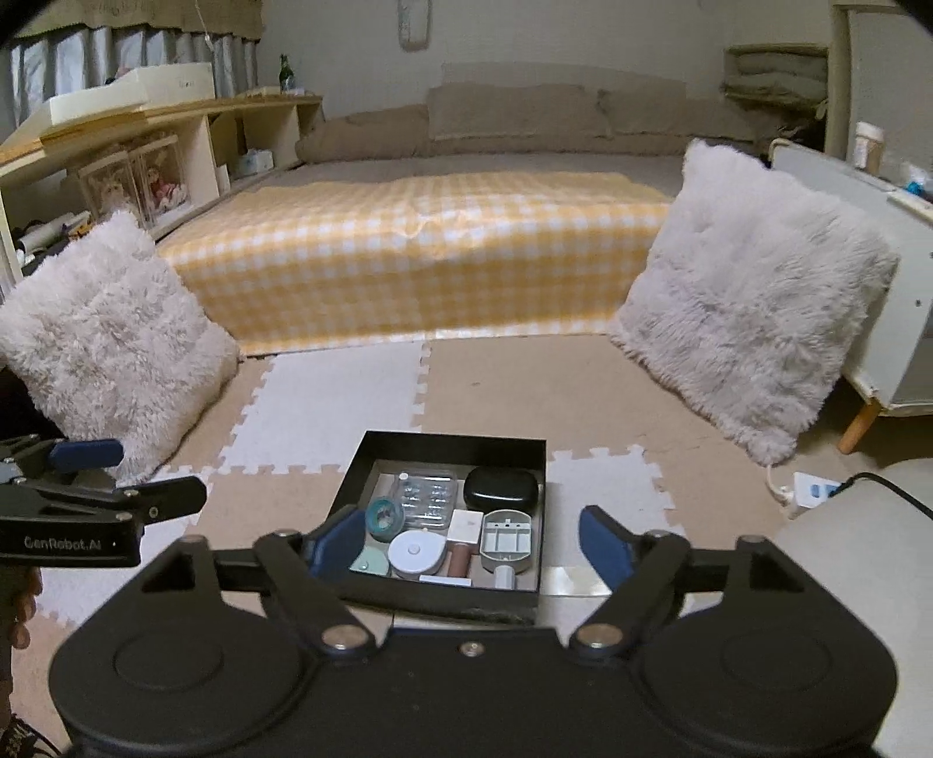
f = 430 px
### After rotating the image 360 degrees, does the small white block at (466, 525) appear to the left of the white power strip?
yes

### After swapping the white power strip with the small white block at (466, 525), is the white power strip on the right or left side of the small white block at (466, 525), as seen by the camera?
left

